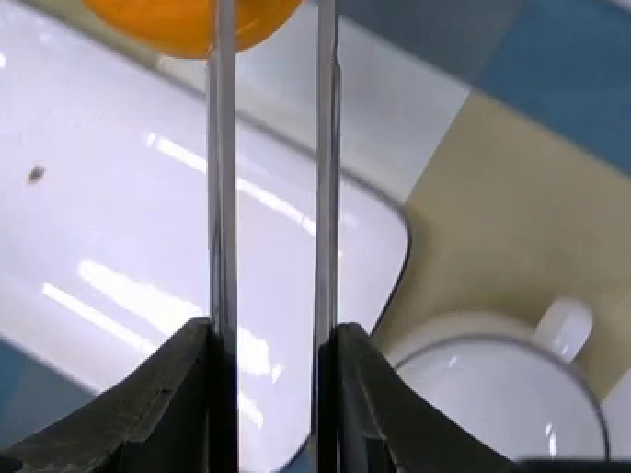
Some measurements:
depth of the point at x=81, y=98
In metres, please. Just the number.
0.354
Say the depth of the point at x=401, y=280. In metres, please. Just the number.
0.348
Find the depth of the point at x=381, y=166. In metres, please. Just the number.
0.343
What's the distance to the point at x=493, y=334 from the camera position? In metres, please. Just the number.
0.309
